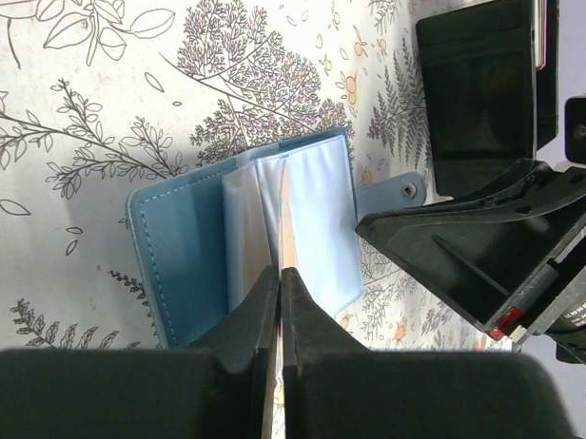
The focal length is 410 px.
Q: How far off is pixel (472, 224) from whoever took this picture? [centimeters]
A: Approximately 21.6 centimeters.
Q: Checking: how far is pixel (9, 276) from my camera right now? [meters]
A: Pixel (9, 276) sits about 0.113 meters away.
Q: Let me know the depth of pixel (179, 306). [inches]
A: It's 5.2 inches away.
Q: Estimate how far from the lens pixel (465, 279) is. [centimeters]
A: Roughly 22.1 centimeters from the viewpoint.
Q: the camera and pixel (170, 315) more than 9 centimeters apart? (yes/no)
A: yes
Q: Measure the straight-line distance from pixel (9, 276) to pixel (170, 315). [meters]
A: Looks like 0.047 meters.
